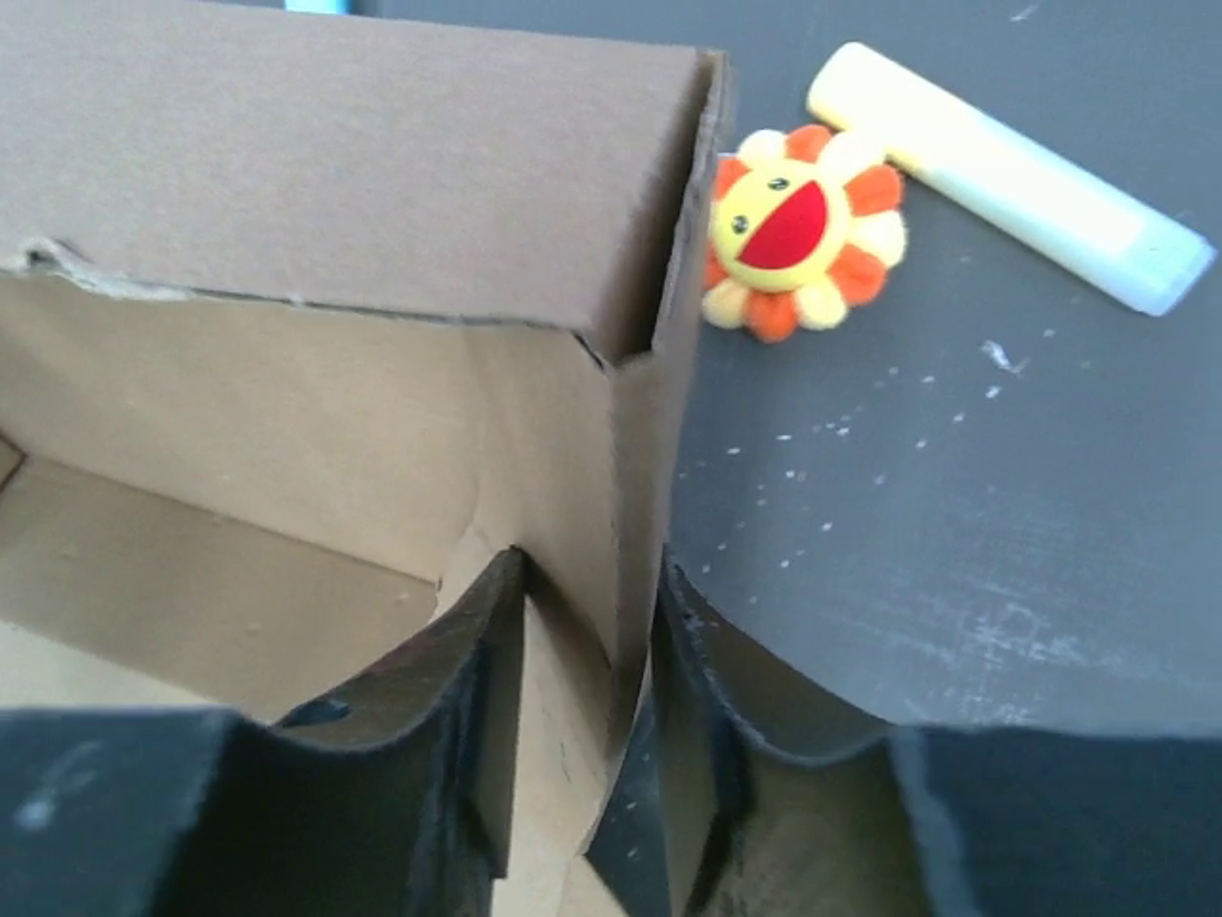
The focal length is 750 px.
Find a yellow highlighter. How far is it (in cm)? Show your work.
Position in the image: (1058, 209)
Edges: (820, 74), (1191, 286)
Apparent size = sqrt((1191 - 820)**2 + (286 - 74)**2) = 427 px
Physical size ~ 11.7 cm
Distance from the camera = focal length * physical size / apparent size = 750 * 11.7 / 427 = 20.6 cm
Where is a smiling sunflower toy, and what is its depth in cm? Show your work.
Position in the image: (808, 234)
Edges: (798, 327), (819, 127)
Apparent size = sqrt((819 - 798)**2 + (327 - 127)**2) = 201 px
Physical size ~ 6.0 cm
Distance from the camera = focal length * physical size / apparent size = 750 * 6.0 / 201 = 22.4 cm
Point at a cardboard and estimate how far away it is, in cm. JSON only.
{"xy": [252, 495], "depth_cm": 24.6}
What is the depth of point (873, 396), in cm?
22.4
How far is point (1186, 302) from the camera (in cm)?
20.4
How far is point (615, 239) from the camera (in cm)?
8.8
